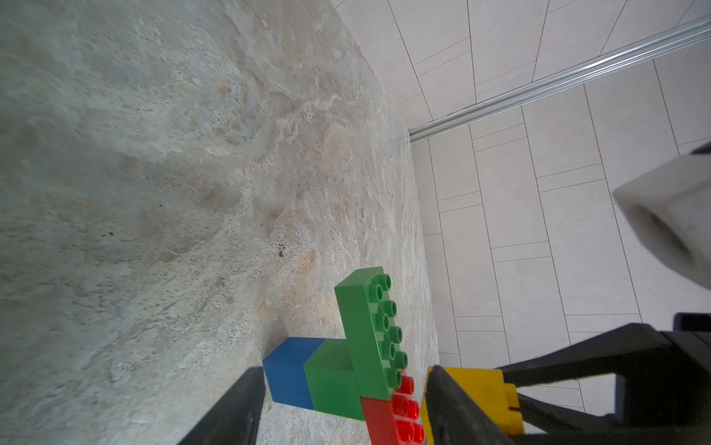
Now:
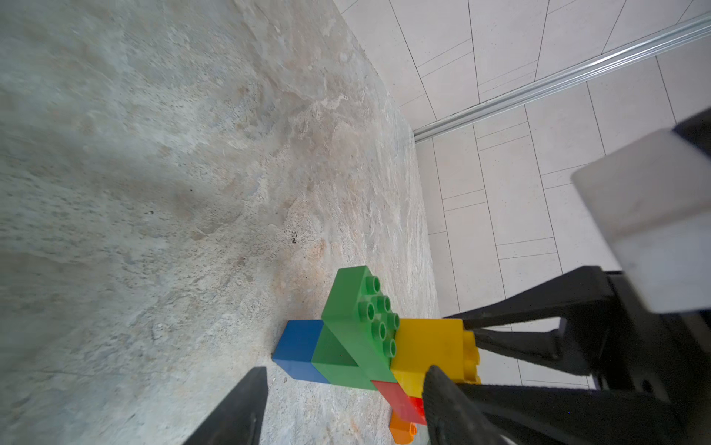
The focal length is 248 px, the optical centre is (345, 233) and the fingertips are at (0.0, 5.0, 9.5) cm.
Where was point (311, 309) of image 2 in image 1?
[299, 326]
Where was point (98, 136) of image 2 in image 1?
[41, 147]
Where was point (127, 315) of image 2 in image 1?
[78, 358]
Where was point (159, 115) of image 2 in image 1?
[121, 120]
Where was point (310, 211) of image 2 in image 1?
[299, 221]
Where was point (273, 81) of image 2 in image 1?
[259, 80]
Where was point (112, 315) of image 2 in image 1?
[57, 360]
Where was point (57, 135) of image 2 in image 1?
out of view
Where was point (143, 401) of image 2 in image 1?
out of view
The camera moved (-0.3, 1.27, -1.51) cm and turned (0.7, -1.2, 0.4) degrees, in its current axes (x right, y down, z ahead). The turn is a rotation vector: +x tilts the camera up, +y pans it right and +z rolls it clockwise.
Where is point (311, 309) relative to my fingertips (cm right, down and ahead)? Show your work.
Same point in image 1: (299, 326)
Lens distortion: small
Corrected for the turn = (299, 326) rotated by (-0.7, 1.2, -0.4) degrees = (305, 329)
Disparity in y = 329 - 309 = 20 px
Pixels from centre = 329 - 233 = 96 px
Depth = (focal length * move down - pixels from centre * move ahead) / disparity = (248 * 1.27 - 96 * (-1.51)) / 20 = (314.96 - (-144.96)) / 20 = 459.92 / 20 = 23.0 cm
Right of the camera ~ -3.1 cm
Down from the camera ~ 6.5 cm
From the fingertips = (right, down, depth) - fingertips = (-3.1, 6.5, 23.0) - (0.0, 5.0, 9.5) = (-3.1, 1.5, 13.5) cm
If I closed now, would that point be between the fingertips? no
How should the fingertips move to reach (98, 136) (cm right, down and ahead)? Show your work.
Same point in image 1: (41, 147)
Lens distortion: small
Corrected for the turn = (41, 147) rotated by (-0.7, 1.2, -0.4) degrees = (54, 155)
Disparity in x = 54 - 98 = -44 px
Pixels from centre = 54 - 345 = -291 px
Depth = (focal length * move right - pixels from centre * move ahead) / disparity = (248 * (-0.3) - (-291) * (-1.51)) / (-44) = (-74.4 - 439.41) / (-44) = -513.81 / (-44) = 11.7 cm
Right of the camera ~ -11.6 cm
Down from the camera ~ -4.3 cm
From the fingertips = (right, down, depth) - fingertips = (-11.6, -4.3, 11.7) - (0.0, 5.0, 9.5) = (-11.6, -9.3, 2.2) cm
If I closed now, would that point be between the fingertips? no
